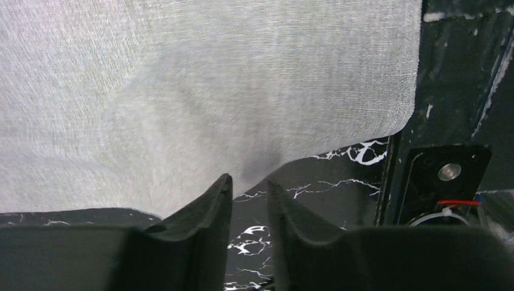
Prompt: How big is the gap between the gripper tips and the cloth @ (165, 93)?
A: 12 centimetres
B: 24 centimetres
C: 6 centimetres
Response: A

